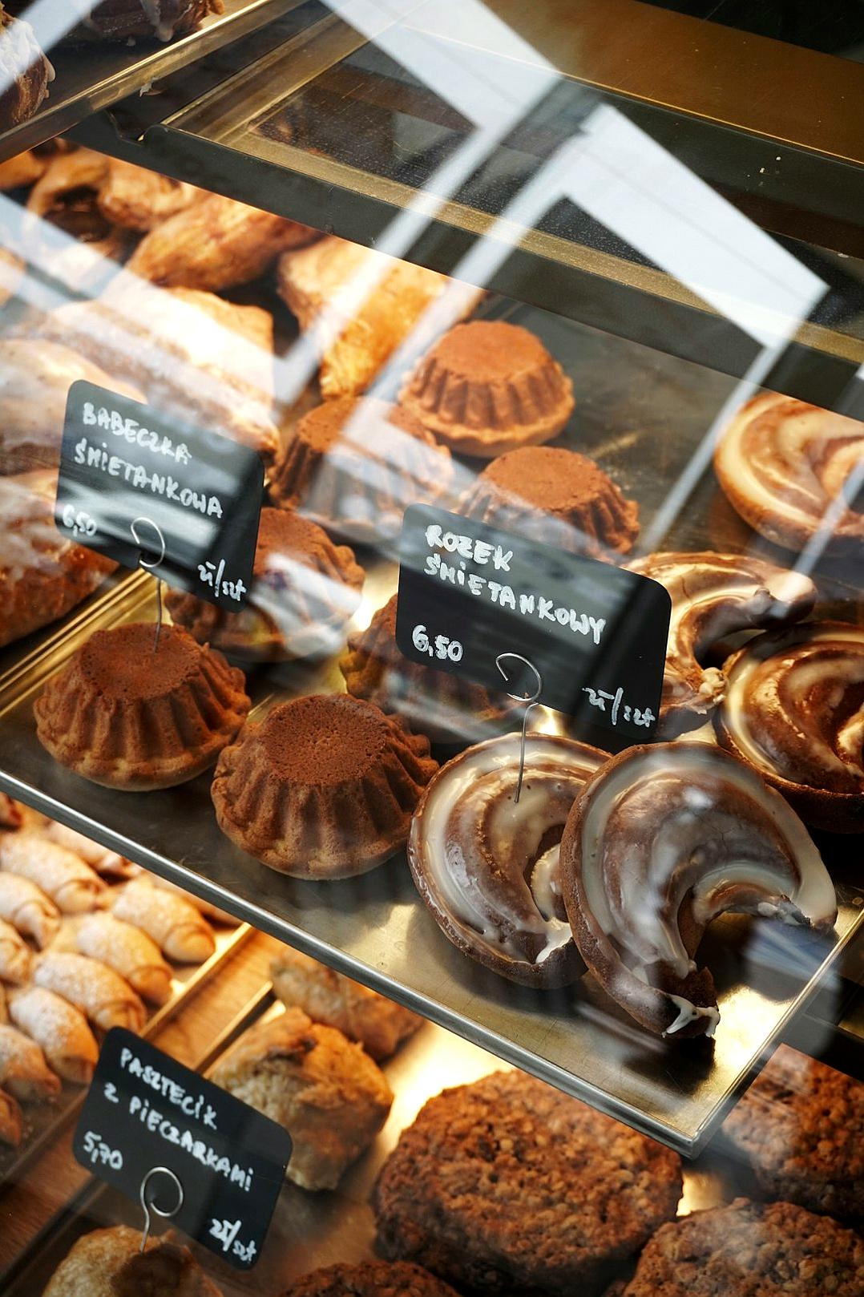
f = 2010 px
longest side of the black chalkboard price tag seen at x=534, y=619 (inches) = 4
the crescent-shaped glazed pastry seen at x=680, y=873 real width (inches) = 3
required jaw opening for the cocoa-dusted mini bundt cake seen at x=320, y=785 (inches) = 3
the powdered sugar crescent roll seen at x=91, y=988 or the cocoa-dusted mini bundt cake seen at x=320, y=785 farther away = powdered sugar crescent roll
